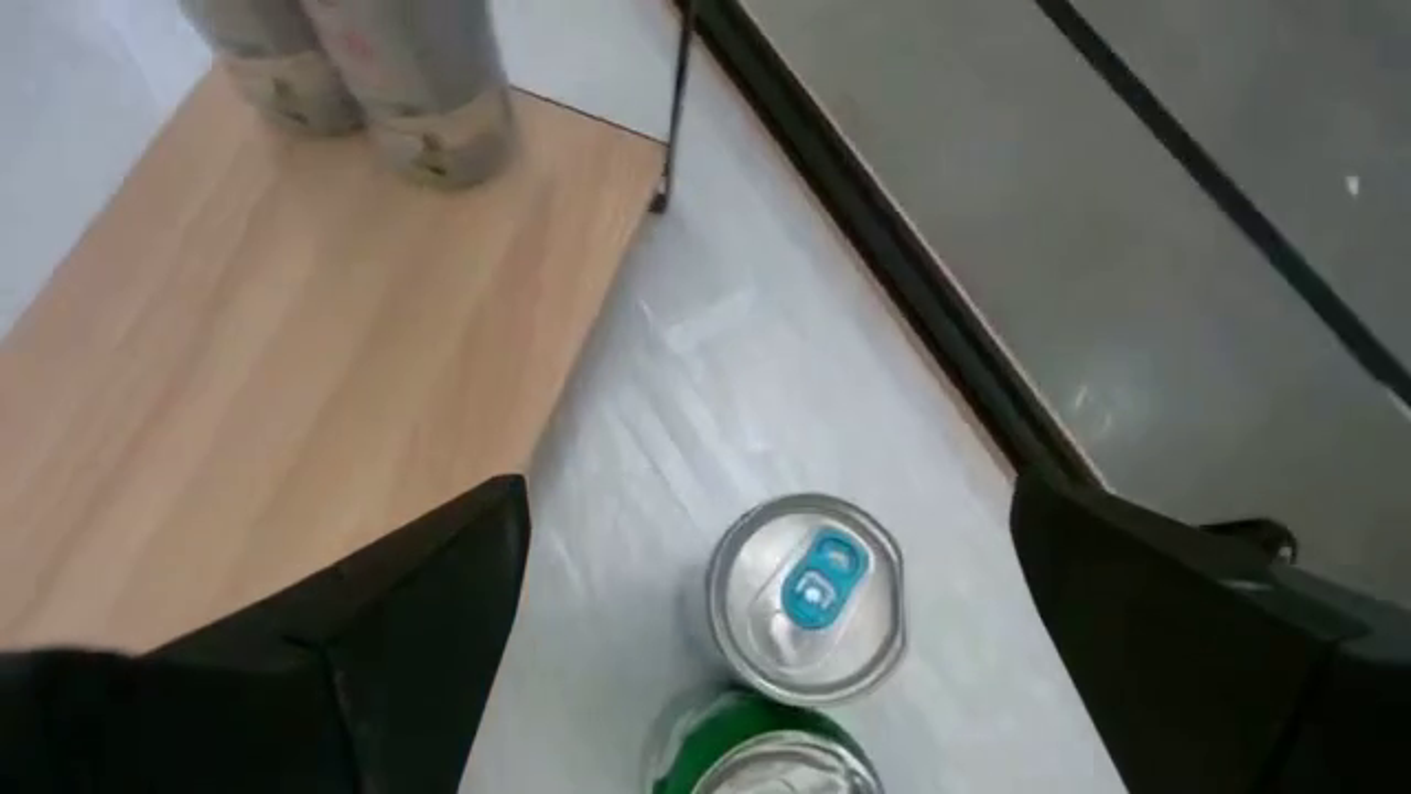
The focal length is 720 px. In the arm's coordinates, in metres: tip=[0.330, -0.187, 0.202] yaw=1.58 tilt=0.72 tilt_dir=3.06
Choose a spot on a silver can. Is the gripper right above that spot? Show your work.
Silver can: at (805, 603)
Where the gripper would land: (717, 580)
Error right in the picture: about 0.022 m
Error up in the picture: about -0.006 m
Picture right, in the arm's axes = (cos(yaw), sin(yaw)) = (cos(1.58), sin(1.58)) = (-0.009, 1.000)
Picture up, in the arm's axes = (-sin(yaw), cos(yaw)) = (-1.000, -0.009)
Move = error right * picture right + error up * picture up = 0.022 * (-0.009, 1.000) + (-0.006) * (-1.000, -0.009) = (0.006, 0.022) m
Target = tip + move = (0.330, -0.187) + (0.006, 0.022) = (0.336, -0.165) m
Distance to move = sqrt(0.006^2 + 0.022^2) = 0.023 m
Lined up (within 0.02 m)? 0.023 >= 0.02, so no
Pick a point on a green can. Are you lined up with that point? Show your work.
Green can: at (816, 759)
Where the gripper would land: (717, 580)
Error right in the picture: about 0.025 m
Error up in the picture: about -0.042 m
Picture right, in the arm's axes = (cos(yaw), sin(yaw)) = (cos(1.58), sin(1.58)) = (-0.009, 1.000)
Picture up, in the arm's axes = (-sin(yaw), cos(yaw)) = (-1.000, -0.009)
Move = error right * picture right + error up * picture up = 0.025 * (-0.009, 1.000) + (-0.042) * (-1.000, -0.009) = (0.042, 0.025) m
Target = tip + move = (0.330, -0.187) + (0.042, 0.025) = (0.372, -0.162) m
Distance to move = sqrt(0.042^2 + 0.025^2) = 0.049 m
Lined up (within 0.02 m)? 0.049 >= 0.02, so no
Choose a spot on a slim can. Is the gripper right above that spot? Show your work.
Slim can: at (413, 51)
Where the gripper would land: (717, 580)
Error right in the picture: about -0.096 m
Error up in the picture: about 0.157 m
Picture right, in the arm's axes = (cos(yaw), sin(yaw)) = (cos(1.58), sin(1.58)) = (-0.009, 1.000)
Picture up, in the arm's axes = (-sin(yaw), cos(yaw)) = (-1.000, -0.009)
Move = error right * picture right + error up * picture up = -0.096 * (-0.009, 1.000) + 0.157 * (-1.000, -0.009) = (-0.156, -0.097) m
Target = tip + move = (0.330, -0.187) + (-0.156, -0.097) = (0.174, -0.284) m
Distance to move = sqrt((-0.156)^2 + (-0.097)^2) = 0.184 m
Lined up (within 0.02 m)? 0.184 >= 0.02, so no
